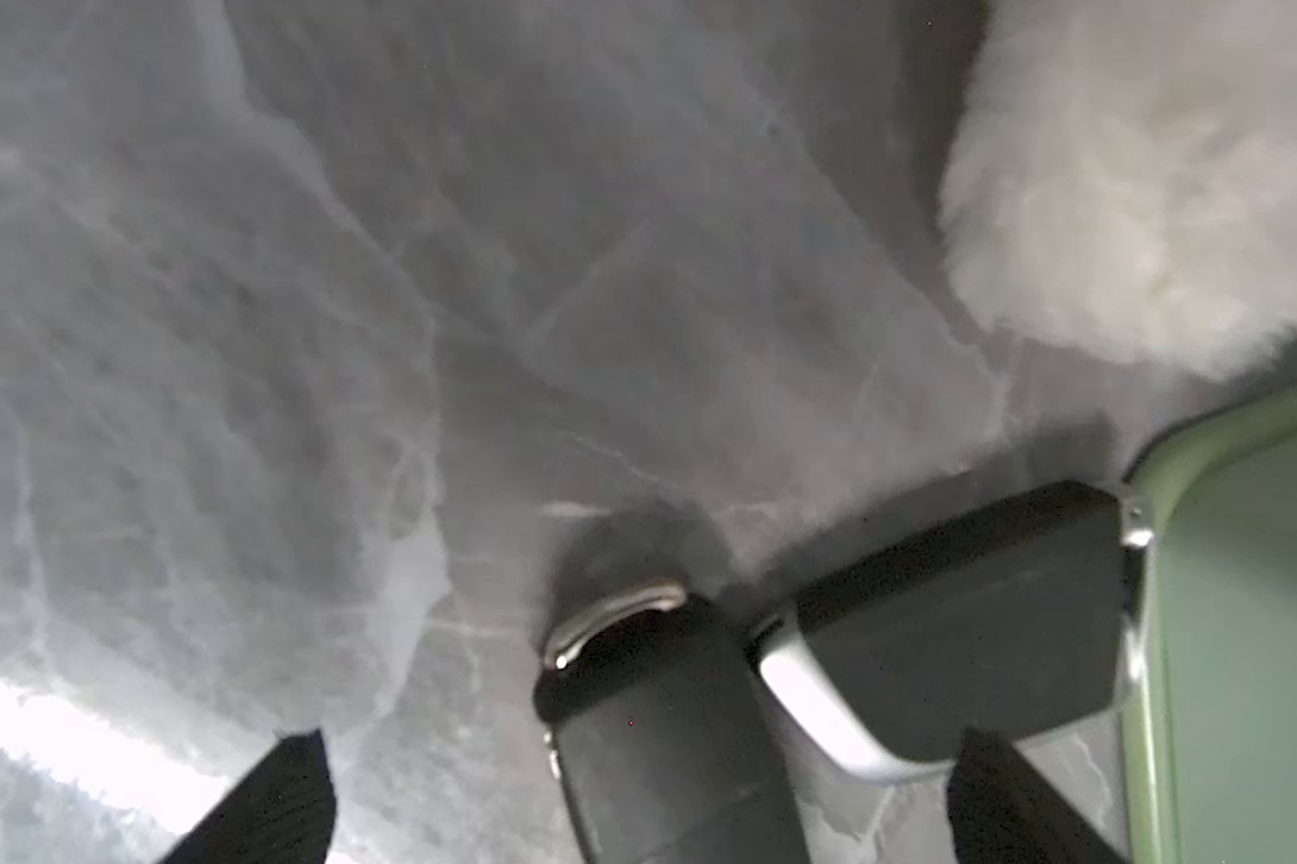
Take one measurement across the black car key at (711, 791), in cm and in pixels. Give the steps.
Physical size ≈ 3.2 cm
Edges: (577, 836), (784, 767)
Apparent size = √((784 − 577)² + (836 − 767)²) = 218 px
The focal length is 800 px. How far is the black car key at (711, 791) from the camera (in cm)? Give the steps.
Distance = focal length × physical size / apparent size = 800 × 3.2 / 218 = 11.7 cm
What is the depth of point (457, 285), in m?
0.114
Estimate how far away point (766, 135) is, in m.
0.126
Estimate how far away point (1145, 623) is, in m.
0.150
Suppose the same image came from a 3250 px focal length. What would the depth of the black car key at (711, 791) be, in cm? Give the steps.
Distance = focal length × physical size / apparent size = 3250 × 3.2 / 218 = 47.7 cm
